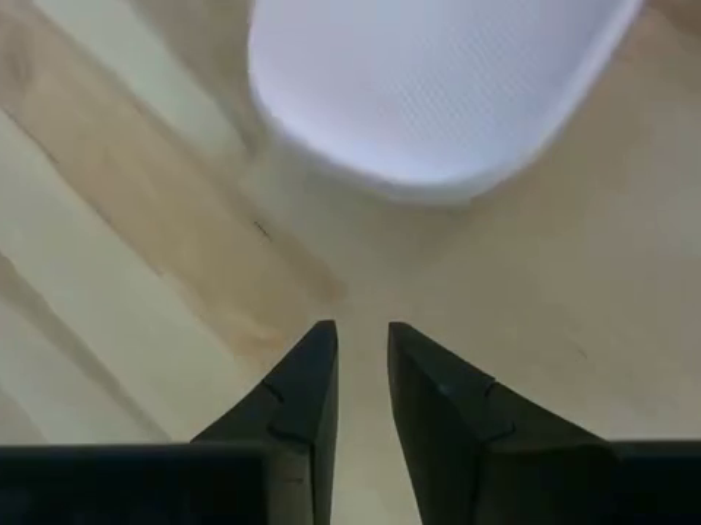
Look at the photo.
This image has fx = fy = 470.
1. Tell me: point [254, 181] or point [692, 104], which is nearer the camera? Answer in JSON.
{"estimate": "point [692, 104]"}
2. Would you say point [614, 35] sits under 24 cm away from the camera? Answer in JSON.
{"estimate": true}
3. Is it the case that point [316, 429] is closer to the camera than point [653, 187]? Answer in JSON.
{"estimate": true}
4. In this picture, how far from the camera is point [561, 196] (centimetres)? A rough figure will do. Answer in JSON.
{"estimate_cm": 12}
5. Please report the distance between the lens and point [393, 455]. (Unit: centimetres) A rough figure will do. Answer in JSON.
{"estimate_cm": 14}
